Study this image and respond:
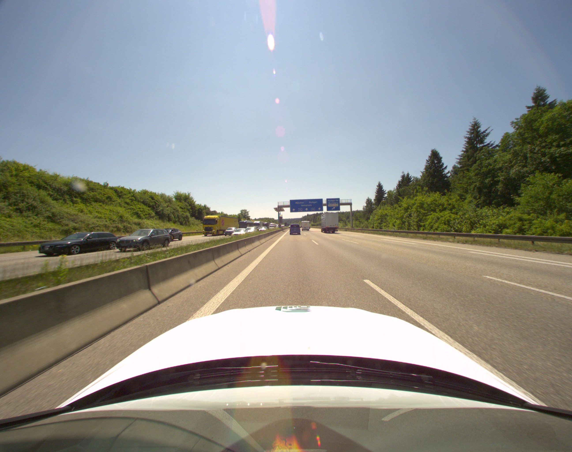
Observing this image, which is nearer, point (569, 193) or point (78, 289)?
point (78, 289)

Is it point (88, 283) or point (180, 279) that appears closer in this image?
point (88, 283)

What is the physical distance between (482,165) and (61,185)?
270 ft

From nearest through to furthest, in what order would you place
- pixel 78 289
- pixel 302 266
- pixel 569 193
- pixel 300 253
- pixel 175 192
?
pixel 78 289 < pixel 302 266 < pixel 300 253 < pixel 569 193 < pixel 175 192

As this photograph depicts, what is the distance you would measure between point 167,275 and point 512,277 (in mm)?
8793

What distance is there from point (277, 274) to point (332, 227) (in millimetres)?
35331

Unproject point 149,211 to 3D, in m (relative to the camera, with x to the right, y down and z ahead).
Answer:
(-28.62, -2.70, 43.52)

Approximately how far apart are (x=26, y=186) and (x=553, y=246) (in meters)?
45.6

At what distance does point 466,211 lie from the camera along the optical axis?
22.1m

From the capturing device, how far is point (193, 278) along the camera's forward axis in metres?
5.87

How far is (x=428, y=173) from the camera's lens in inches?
2625

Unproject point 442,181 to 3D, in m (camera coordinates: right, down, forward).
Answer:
(43.70, -12.28, 61.26)

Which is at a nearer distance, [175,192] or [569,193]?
[569,193]

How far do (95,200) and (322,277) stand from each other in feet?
138

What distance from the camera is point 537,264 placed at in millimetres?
7377

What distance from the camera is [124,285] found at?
3679 mm

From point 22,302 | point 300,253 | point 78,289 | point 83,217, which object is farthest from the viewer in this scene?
point 83,217

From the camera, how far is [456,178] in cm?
6569

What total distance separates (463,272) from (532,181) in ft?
69.7

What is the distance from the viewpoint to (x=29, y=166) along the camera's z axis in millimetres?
26551

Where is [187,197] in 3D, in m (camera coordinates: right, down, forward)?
(-29.33, -7.75, 61.27)

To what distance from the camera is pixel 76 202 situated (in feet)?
98.2

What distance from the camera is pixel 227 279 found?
6086 millimetres
